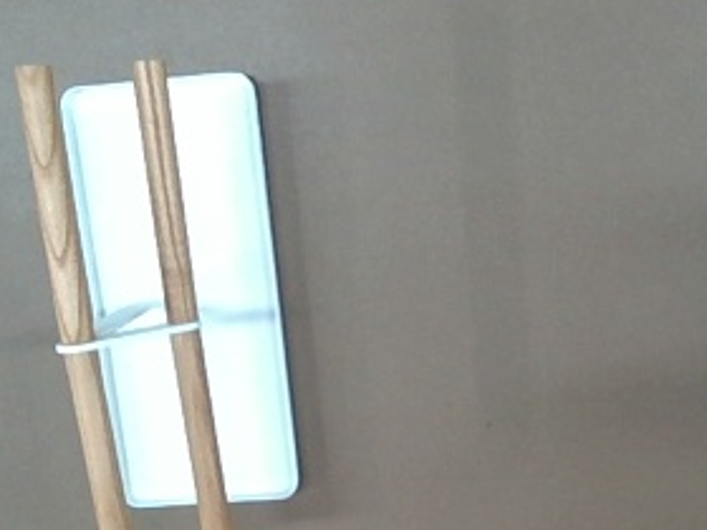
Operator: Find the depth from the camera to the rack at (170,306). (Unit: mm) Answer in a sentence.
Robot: The rack at (170,306) is at a depth of 458 millimetres.
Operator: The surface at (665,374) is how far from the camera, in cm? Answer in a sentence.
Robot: In this image, the depth of the surface at (665,374) is roughly 53.9 centimetres.
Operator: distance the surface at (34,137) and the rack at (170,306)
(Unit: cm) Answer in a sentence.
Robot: distance from the surface at (34,137) to the rack at (170,306) is roughly 9.2 centimetres
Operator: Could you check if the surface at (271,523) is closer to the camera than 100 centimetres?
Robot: Yes
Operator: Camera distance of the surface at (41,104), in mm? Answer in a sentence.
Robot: From where the picture was taken, the surface at (41,104) is about 429 millimetres away.
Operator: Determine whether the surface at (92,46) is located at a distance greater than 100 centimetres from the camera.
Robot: No
